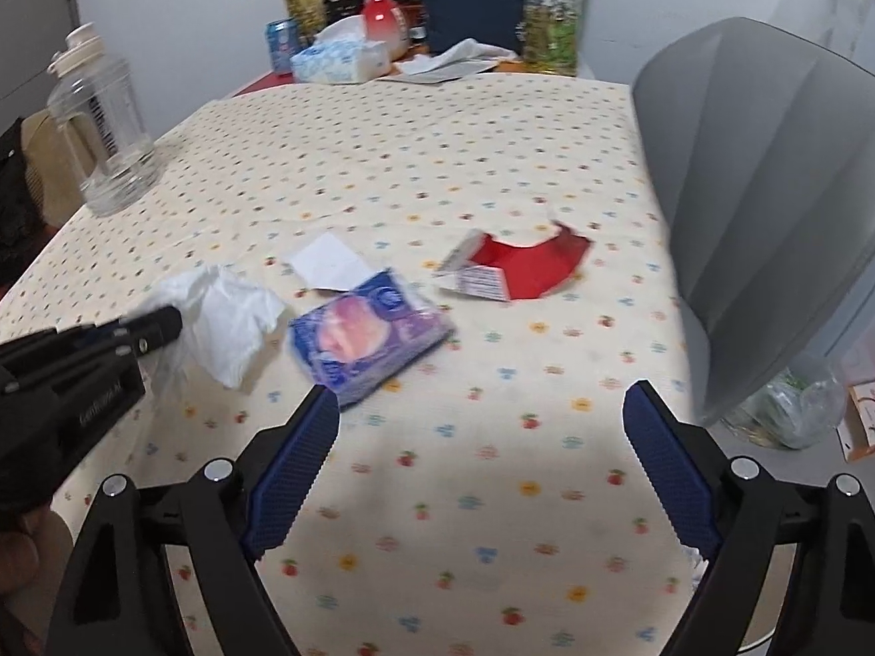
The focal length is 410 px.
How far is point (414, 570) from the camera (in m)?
0.128
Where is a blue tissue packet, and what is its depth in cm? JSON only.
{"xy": [354, 341], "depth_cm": 18.9}
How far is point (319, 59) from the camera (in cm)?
53.4
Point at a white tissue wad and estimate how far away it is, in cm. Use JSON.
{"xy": [229, 315], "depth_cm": 18.4}
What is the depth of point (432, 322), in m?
0.194
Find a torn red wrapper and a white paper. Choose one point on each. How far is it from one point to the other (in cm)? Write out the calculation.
Torn red wrapper: at (484, 266), depth ≈ 25.1 cm
White paper: at (325, 263), depth ≈ 23.6 cm
Offset across the image ≈ 9.6 cm
Depth offset = 25.1 − 23.6 = 1.5 cm
Total distance = √(offset across the image² + depth offset²) = √(9.6² + 1.5²) = 9.7 cm
